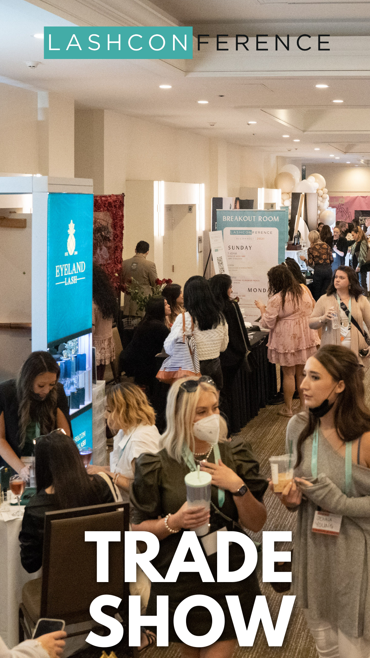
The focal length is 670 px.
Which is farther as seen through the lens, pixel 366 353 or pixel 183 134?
pixel 183 134

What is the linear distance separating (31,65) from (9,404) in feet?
9.03

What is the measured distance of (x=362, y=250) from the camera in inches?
485

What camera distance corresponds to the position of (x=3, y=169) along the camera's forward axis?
564 centimetres

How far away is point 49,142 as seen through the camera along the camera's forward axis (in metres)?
6.09

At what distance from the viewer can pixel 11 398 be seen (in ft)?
10.9

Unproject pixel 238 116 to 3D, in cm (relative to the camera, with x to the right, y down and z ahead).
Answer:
(66, -262, 830)

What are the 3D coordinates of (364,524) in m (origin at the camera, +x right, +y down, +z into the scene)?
(0.55, 0.60, 2.05)

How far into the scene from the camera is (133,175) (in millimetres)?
8403

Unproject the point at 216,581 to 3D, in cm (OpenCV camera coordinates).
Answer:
(9, 73, 194)

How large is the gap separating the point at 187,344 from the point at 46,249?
1480 mm

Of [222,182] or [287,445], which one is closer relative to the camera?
[287,445]

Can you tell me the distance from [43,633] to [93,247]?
18.1 feet

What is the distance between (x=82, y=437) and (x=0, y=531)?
158cm

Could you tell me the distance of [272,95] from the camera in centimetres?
653

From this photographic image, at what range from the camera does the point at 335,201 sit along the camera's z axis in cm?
2173

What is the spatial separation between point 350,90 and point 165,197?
3.04m

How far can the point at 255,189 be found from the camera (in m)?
13.4

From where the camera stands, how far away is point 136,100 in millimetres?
6777

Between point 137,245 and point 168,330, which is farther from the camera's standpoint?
point 137,245

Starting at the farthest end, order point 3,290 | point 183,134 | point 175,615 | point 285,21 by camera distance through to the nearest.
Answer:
point 183,134 → point 285,21 → point 3,290 → point 175,615

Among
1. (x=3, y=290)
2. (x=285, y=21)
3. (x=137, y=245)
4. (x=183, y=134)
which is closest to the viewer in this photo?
(x=3, y=290)

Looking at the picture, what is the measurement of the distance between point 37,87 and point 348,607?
514 centimetres
